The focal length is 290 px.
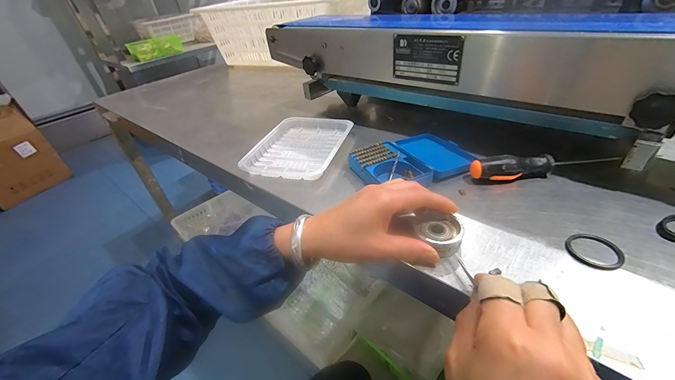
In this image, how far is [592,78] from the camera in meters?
0.49

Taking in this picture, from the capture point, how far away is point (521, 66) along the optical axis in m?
0.55

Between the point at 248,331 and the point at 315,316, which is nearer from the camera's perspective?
the point at 315,316

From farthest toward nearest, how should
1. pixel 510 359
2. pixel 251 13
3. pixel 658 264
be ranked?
pixel 251 13, pixel 658 264, pixel 510 359

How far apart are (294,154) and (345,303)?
49.1cm

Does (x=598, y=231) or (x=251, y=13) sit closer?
(x=598, y=231)

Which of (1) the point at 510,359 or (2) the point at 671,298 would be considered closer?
(1) the point at 510,359

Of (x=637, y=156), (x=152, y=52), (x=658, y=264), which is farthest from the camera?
(x=152, y=52)

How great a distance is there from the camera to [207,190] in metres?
1.75

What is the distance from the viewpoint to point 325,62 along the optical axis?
0.59 m

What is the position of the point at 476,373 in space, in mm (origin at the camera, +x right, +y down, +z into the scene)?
(80, 105, 167)

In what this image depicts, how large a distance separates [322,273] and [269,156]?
500 millimetres

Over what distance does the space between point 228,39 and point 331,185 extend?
0.92m

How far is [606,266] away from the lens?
0.828 feet

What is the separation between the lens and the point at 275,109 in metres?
0.69

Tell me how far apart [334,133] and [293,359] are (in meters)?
0.74

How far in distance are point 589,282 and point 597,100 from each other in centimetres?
40.9

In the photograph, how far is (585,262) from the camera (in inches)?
10.15

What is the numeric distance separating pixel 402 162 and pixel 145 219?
173.8 cm

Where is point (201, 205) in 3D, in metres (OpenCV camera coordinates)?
(-0.508, 0.059, 1.082)

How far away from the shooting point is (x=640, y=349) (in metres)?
0.20

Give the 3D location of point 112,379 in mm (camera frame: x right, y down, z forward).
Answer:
(-185, 156, 239)

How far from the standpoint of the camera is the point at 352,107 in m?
0.63
